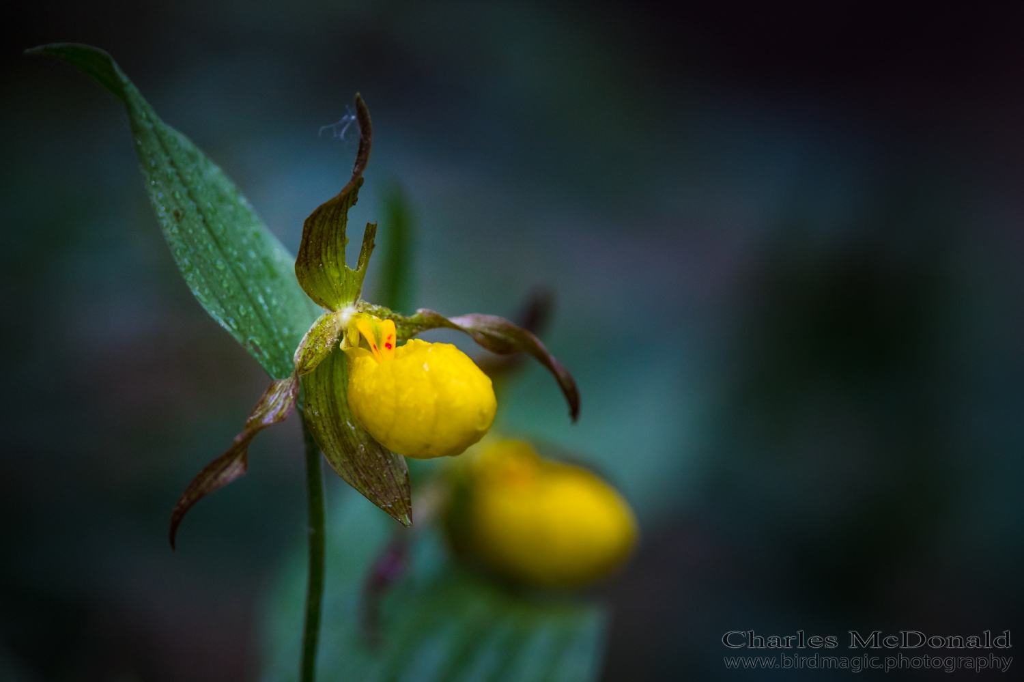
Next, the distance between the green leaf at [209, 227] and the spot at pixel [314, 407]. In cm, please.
Approximately 3.6 cm
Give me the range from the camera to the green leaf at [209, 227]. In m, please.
Approximately 0.123 m
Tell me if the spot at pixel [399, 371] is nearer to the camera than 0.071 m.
No
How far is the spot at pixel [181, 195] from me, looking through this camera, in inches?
Approximately 4.8 in
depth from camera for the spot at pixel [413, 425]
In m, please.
Approximately 0.115 m
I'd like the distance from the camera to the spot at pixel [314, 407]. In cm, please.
Approximately 12.4 cm
